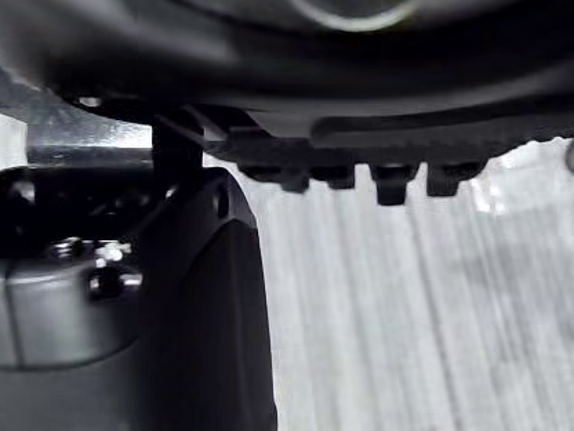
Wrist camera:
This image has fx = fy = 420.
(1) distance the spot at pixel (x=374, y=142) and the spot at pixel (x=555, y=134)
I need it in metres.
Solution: 0.030
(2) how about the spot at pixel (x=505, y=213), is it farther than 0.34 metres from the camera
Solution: Yep
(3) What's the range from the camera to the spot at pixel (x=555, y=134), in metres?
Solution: 0.066
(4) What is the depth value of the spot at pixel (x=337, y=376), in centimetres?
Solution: 60.5
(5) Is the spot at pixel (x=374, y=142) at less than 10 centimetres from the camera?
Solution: Yep
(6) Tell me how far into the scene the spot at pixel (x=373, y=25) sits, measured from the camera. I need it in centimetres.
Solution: 4.8
